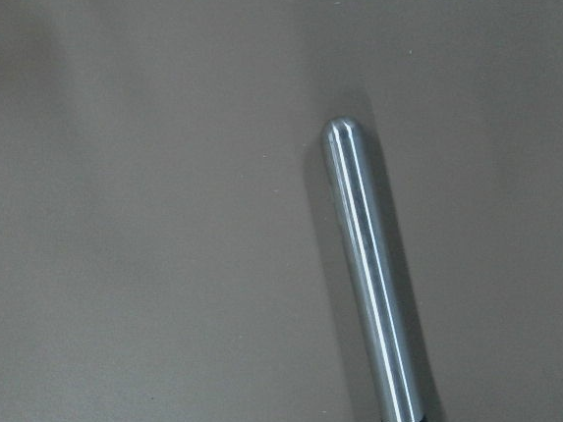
The distance from the camera to the spot at (x=107, y=270) comes out to 26.2 cm.
A straight line from the spot at (x=188, y=237) to the spot at (x=219, y=401) would be 9.9 cm long.
The depth at the spot at (x=84, y=59) is 25.1 cm.
The distance of the spot at (x=385, y=33) from the spot at (x=286, y=68) is about 5.9 cm.
In this image, the depth of the spot at (x=188, y=237) is roughly 26.2 cm.
The photo places the spot at (x=219, y=401) at a depth of 27.1 cm.
